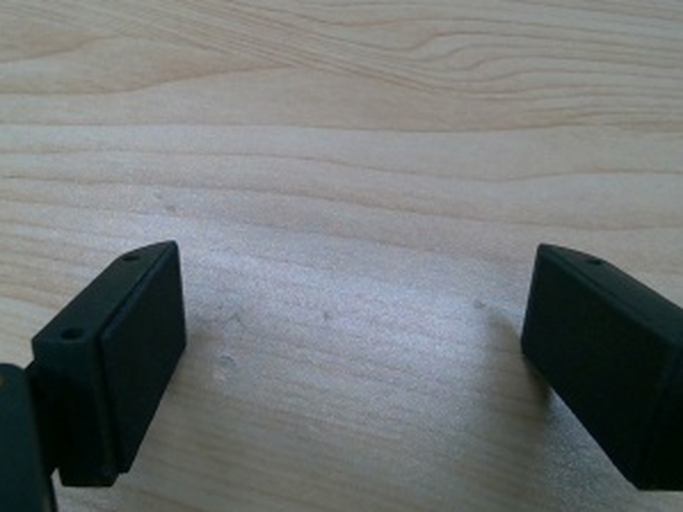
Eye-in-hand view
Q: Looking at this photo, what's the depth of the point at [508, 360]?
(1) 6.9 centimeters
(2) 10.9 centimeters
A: (2) 10.9 centimeters
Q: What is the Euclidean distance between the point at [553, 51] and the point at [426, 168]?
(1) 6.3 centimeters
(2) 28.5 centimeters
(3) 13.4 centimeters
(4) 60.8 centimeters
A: (1) 6.3 centimeters
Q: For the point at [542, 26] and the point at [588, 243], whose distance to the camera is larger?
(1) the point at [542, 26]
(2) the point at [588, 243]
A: (1) the point at [542, 26]
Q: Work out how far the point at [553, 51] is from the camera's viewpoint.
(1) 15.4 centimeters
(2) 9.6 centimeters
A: (1) 15.4 centimeters
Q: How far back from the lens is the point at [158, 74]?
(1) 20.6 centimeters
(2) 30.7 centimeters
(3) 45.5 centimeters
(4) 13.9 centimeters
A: (4) 13.9 centimeters
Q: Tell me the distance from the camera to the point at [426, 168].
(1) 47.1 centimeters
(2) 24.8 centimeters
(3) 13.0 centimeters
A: (3) 13.0 centimeters
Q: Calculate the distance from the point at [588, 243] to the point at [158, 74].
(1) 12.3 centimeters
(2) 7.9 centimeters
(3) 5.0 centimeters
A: (1) 12.3 centimeters
